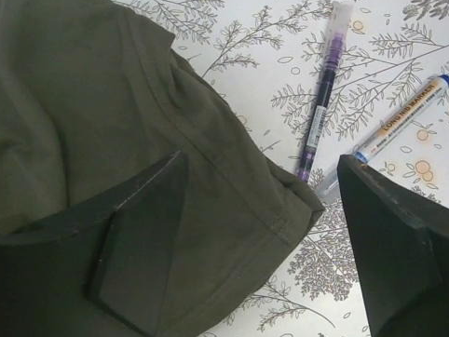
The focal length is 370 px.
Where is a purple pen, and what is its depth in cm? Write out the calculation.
Position in the image: (342, 11)
Opposite edges: (305, 180), (343, 4)
Apparent span = √((343 - 305)² + (180 - 4)²) = 180 px
Physical span ≈ 13.6 cm
Depth = focal length × physical span / apparent span = 370 × 13.6 / 180 = 28.0 cm
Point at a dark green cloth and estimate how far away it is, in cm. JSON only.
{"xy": [88, 98], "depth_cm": 22.8}
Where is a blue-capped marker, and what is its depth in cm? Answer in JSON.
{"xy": [327, 191], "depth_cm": 25.4}
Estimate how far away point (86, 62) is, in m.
0.228
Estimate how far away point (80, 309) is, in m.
0.067
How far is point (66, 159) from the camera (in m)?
0.221
